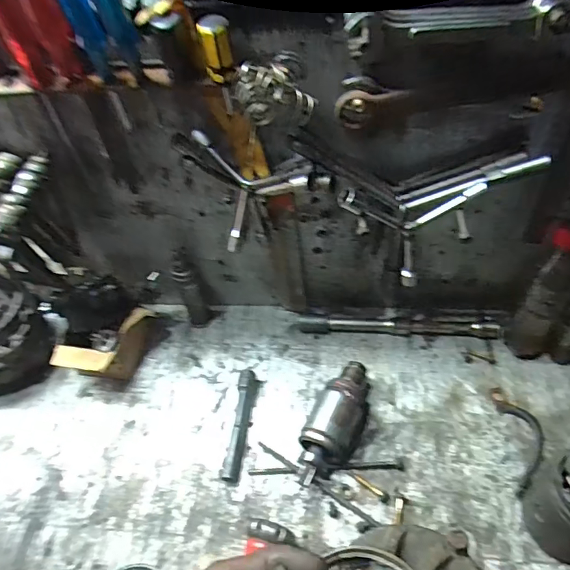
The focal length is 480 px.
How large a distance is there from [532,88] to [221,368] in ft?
1.513

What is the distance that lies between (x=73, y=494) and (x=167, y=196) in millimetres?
350

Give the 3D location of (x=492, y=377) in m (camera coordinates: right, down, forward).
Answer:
(0.251, 0.112, 0.573)

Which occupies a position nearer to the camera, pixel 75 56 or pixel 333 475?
pixel 75 56

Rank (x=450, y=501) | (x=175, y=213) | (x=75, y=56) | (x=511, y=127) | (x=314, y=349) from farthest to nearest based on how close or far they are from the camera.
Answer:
(x=314, y=349) > (x=175, y=213) > (x=450, y=501) > (x=511, y=127) > (x=75, y=56)

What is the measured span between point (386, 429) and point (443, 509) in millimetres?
100

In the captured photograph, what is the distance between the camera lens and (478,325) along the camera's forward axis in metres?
0.606

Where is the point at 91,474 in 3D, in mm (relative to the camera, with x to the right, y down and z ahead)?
(-222, 218, 547)

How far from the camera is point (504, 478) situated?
0.498m

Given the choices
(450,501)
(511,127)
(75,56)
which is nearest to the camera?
(75,56)

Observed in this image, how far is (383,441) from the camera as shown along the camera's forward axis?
1.758ft

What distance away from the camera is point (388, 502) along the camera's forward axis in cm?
48.8

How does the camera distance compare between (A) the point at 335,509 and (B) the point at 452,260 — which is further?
(B) the point at 452,260

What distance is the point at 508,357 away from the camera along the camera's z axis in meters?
0.594

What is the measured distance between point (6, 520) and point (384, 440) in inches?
16.65

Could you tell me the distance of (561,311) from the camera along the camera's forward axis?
21.06 inches

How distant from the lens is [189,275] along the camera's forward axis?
0.614m

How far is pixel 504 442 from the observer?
0.523 meters

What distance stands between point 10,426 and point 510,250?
2.096 ft

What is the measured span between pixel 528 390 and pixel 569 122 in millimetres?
303

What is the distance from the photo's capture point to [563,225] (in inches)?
19.28

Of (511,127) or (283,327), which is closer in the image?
(511,127)

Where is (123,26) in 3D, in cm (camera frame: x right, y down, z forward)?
(-12.0, -19.2, 36.0)
